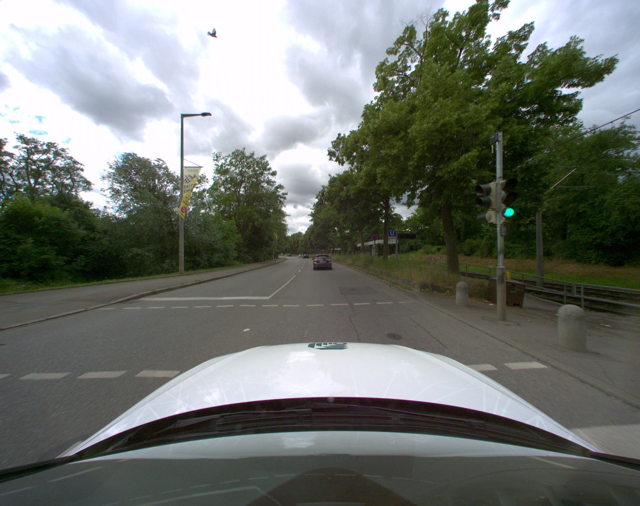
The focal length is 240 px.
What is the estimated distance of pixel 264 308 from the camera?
703 centimetres

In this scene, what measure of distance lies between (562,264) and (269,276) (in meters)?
23.9

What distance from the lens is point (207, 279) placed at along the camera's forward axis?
14.9 meters

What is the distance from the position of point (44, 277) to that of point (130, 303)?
15029 mm

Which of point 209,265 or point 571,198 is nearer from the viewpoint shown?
point 571,198

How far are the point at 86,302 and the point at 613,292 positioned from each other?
77.8 feet

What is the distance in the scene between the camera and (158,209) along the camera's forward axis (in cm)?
1925

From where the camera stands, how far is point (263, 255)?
45817 millimetres

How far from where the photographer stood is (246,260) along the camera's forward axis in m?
34.4

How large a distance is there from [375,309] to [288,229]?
66173 mm

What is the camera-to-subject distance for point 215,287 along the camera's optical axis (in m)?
12.1

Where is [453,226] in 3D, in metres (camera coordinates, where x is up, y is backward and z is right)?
(1.09, -10.75, 5.81)

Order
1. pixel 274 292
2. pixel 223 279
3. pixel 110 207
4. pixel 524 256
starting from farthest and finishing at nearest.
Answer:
pixel 524 256
pixel 110 207
pixel 223 279
pixel 274 292

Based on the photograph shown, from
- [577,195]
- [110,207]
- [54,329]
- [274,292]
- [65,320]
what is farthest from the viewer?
[110,207]

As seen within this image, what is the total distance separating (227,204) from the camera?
105 ft

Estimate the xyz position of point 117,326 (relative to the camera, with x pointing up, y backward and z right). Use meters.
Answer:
(-1.66, -5.43, -4.69)

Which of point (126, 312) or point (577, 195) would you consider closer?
point (126, 312)

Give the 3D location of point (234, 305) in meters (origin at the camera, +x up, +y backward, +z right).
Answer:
(-1.65, -7.37, -2.77)

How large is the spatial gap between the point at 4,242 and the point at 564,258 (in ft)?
136

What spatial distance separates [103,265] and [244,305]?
23.2 metres

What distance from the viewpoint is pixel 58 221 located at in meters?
17.1

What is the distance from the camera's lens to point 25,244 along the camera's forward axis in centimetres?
1587

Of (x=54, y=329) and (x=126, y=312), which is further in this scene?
(x=126, y=312)
